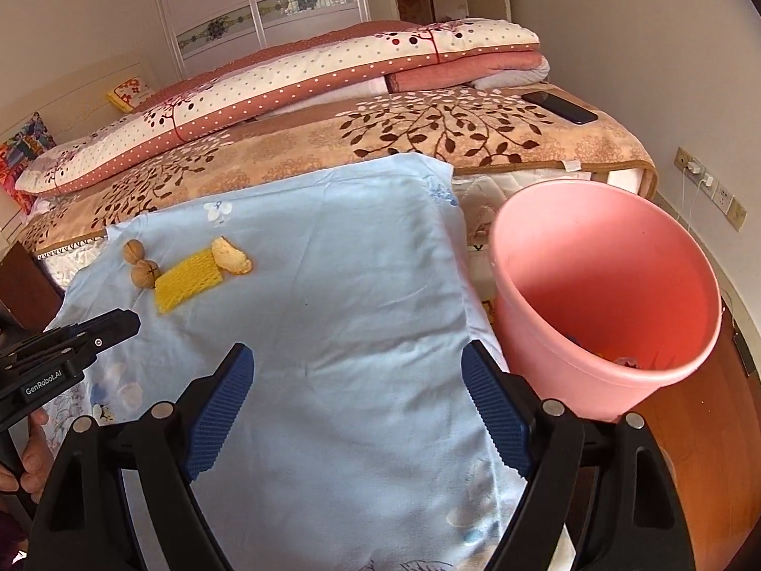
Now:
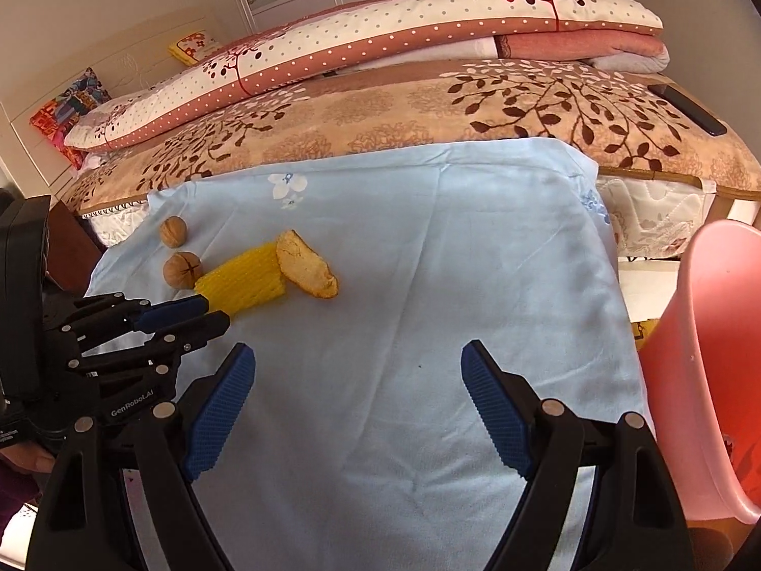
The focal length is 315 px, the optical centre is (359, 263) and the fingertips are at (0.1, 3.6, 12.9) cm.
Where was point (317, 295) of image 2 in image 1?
[240, 273]
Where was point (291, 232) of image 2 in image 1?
[221, 238]
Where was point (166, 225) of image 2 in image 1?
[128, 246]
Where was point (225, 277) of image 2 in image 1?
[177, 273]
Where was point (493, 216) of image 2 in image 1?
[360, 211]
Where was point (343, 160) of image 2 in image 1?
[257, 188]
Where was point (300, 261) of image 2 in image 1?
[228, 256]
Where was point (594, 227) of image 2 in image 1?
[434, 207]
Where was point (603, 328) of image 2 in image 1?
[432, 265]
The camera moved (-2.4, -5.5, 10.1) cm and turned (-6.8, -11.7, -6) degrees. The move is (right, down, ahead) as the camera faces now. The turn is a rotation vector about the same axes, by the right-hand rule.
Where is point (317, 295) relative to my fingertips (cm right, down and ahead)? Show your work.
Match in image 1: (240, 273)
Lens distortion: small
With the camera's turn undone = (240, 273) rotated by (6.8, 11.7, 6) degrees = (310, 227)
Shift in y = 227 - 295 = -68 px
Pixels from centre = 227 - 263 = -36 px
Depth = (focal length × move down - pixels from centre × move ahead) / shift = (315 × (-5.5) - (-36) × 10.1) / (-68) = (-1732.5 - (-363.6)) / (-68) = -1368.9 / (-68) = 20.1 cm
Right of the camera = (x - centre x) × depth / focal length = (317 - 359) × 20.1 / 315 = -2.7 cm
Down from the camera = (y - centre y) × depth / focal length = (295 - 263) × 20.1 / 315 = 2.0 cm
Offset = (right, down, depth) - fingertips = (-2.7, 2.0, 20.1) - (0.1, 3.6, 12.9) = (-2.8, -1.6, 7.2) cm
Between the fingers? no
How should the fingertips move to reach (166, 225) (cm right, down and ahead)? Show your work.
Match in image 1: (128, 246)
Lens distortion: too large to triangulate
Depth ≈ 28.3 cm
Right of the camera ≈ -20.2 cm
Down from the camera ≈ -4.0 cm
Offset = (right, down, depth) - fingertips = (-20.2, -4.0, 28.3) - (0.1, 3.6, 12.9) = (-20.3, -7.6, 15.4) cm
Between the fingers? no
